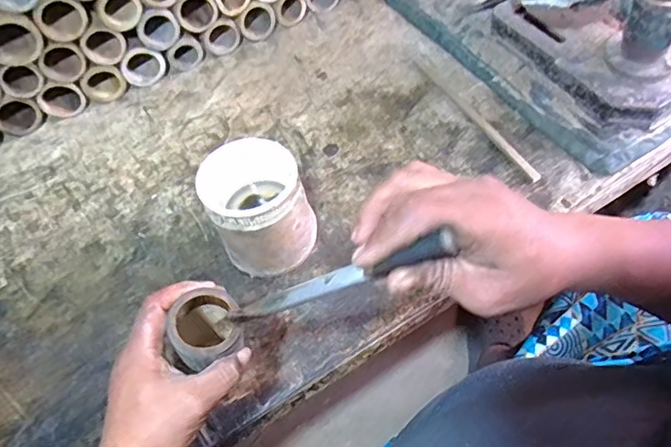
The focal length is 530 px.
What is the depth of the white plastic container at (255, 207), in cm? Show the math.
Endpoints: (227, 142), (291, 270)
Physical span ≈ 15.3 cm
Span in the image = sqrt((291 - 227)^2 + (270 - 142)^2) = 143 px
Depth = focal length * physical span / span in the image = 530 * 15.3 / 143 = 56.7 cm
